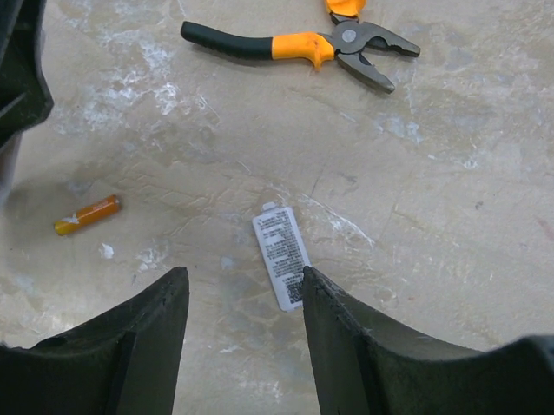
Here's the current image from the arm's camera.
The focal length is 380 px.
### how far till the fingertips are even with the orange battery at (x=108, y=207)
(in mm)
81 millimeters in the pointing direction.

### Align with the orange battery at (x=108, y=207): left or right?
Left, that's it.

